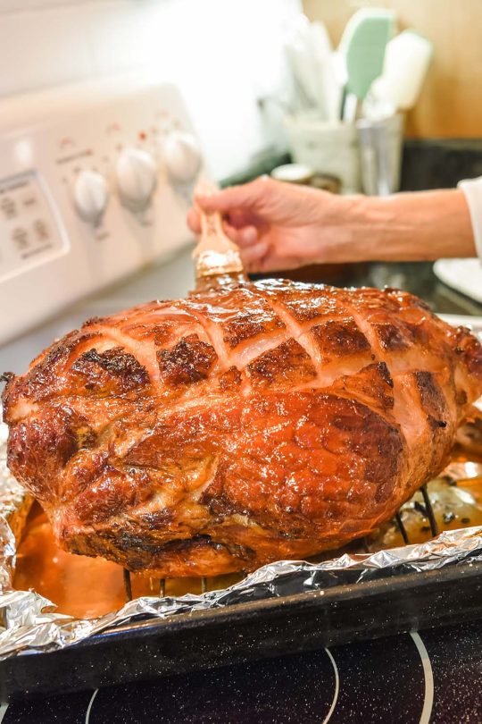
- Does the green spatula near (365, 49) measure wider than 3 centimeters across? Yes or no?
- yes
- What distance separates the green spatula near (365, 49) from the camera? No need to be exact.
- 131 centimeters
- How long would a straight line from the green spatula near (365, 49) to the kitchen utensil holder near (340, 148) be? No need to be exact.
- 13 centimeters
